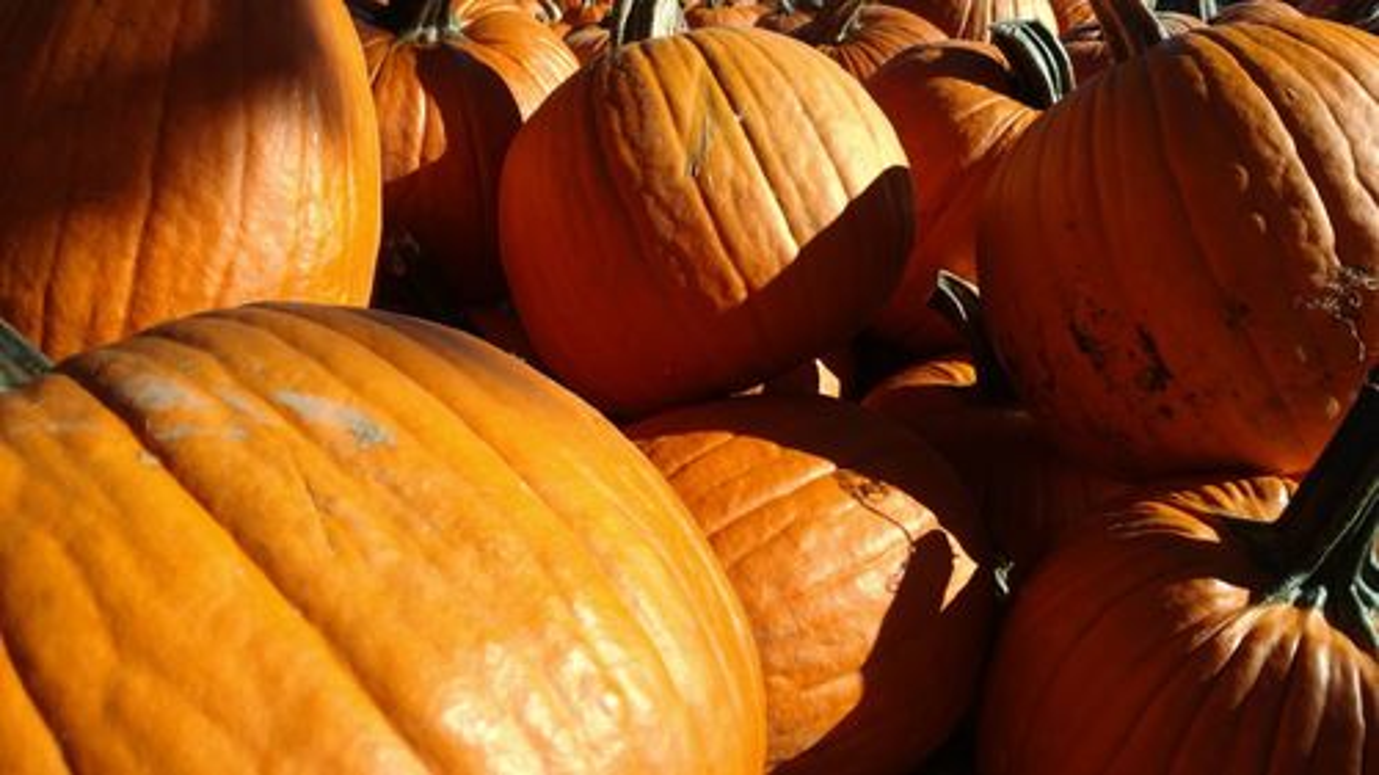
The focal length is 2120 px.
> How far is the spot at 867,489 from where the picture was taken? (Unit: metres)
1.23 m
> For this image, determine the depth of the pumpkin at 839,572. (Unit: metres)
1.19 m
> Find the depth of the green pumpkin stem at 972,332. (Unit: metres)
1.46 m
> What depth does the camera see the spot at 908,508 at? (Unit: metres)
1.23 m
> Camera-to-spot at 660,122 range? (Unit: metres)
1.29 m
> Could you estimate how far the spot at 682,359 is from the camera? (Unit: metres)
1.31 m
